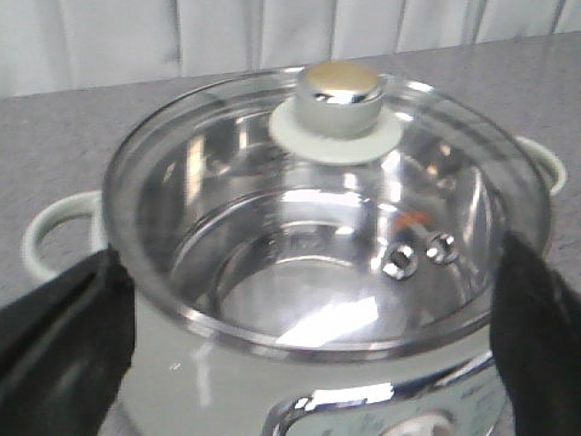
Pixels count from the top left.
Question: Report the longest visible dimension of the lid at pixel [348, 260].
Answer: 220 mm

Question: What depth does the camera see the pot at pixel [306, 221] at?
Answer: 413 mm

